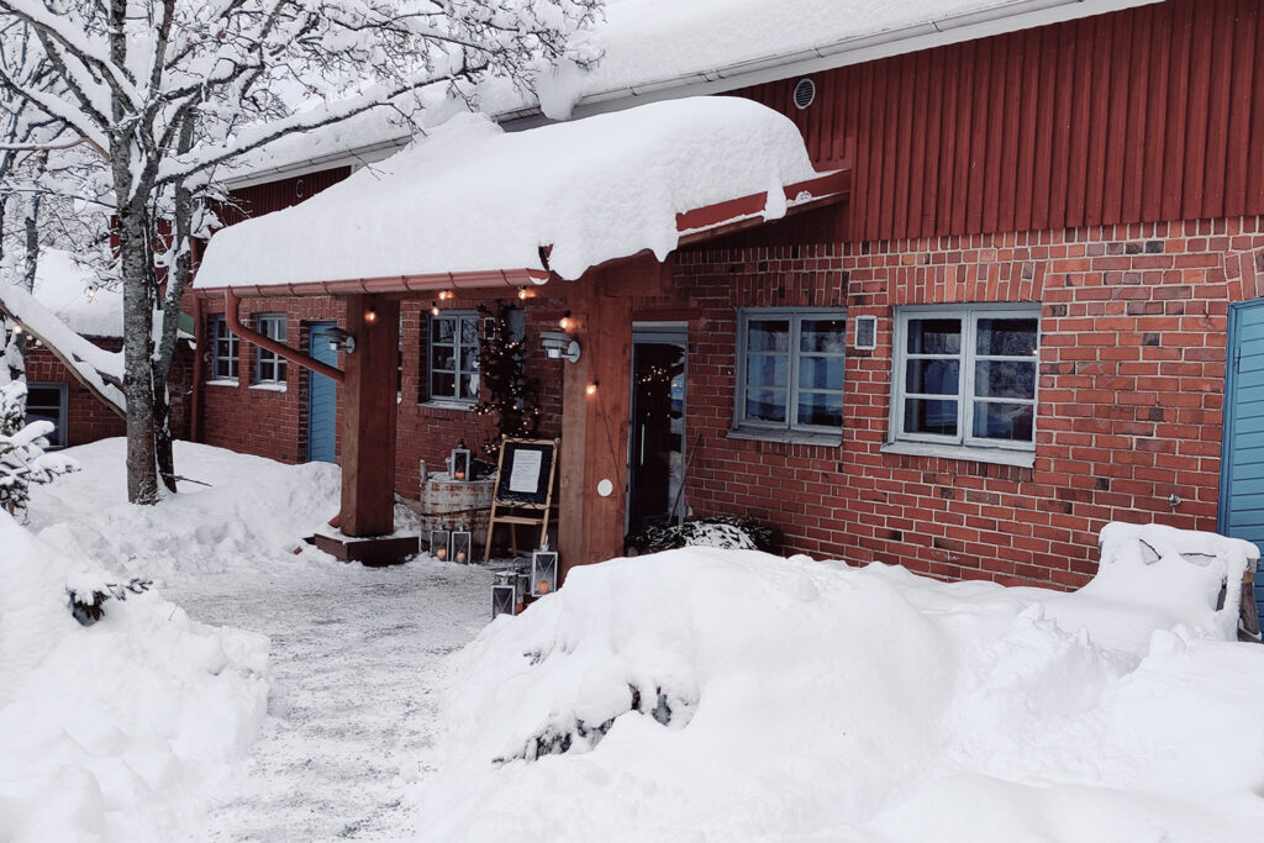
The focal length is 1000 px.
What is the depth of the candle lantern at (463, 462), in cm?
947.7
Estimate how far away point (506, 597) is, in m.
6.625
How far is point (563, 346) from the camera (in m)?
6.383
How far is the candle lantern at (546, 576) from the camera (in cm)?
668.4
